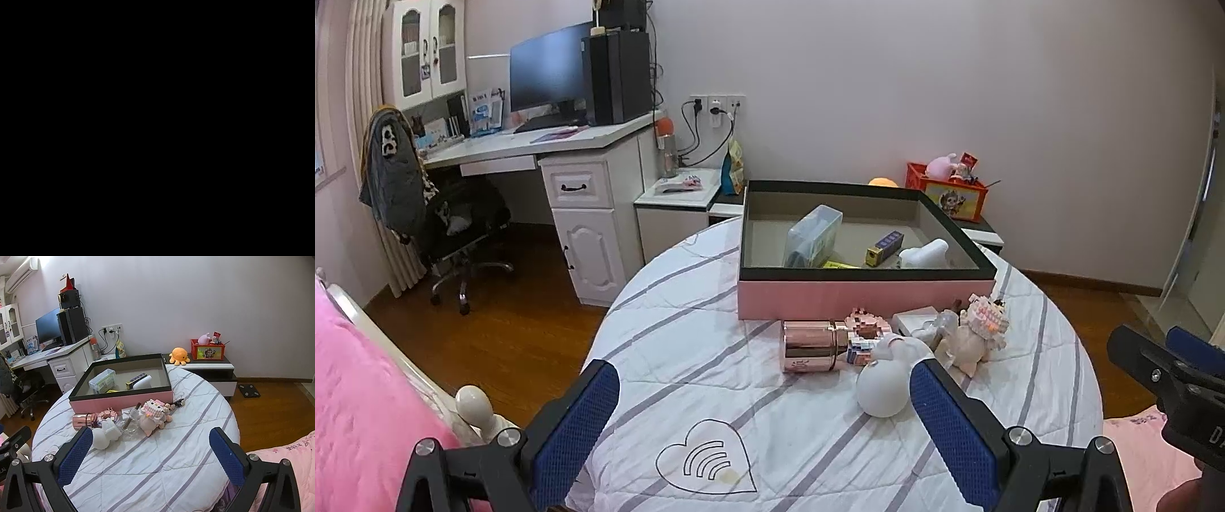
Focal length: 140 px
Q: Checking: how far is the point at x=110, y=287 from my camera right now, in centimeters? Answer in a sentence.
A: The camera's distance to the point at x=110, y=287 comes out to 116.9 cm.
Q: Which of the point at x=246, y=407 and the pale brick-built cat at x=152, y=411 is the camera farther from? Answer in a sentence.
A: Of the point at x=246, y=407 and the pale brick-built cat at x=152, y=411, the one farther from the camera is the point at x=246, y=407.
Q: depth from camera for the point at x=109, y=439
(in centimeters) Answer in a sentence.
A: The photo places the point at x=109, y=439 at a depth of 25.1 cm.
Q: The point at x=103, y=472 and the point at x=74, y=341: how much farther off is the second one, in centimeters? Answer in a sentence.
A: Subtracting the depth of the point at x=103, y=472 from that of the point at x=74, y=341 gives 97.0 cm.
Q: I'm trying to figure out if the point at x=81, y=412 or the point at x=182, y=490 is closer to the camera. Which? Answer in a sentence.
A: Out of the point at x=81, y=412 and the point at x=182, y=490, closest to the camera is the point at x=182, y=490.
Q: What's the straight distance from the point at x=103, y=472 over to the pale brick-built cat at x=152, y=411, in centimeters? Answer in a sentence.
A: The segment joining the point at x=103, y=472 and the pale brick-built cat at x=152, y=411 has a length of 15.5 cm.
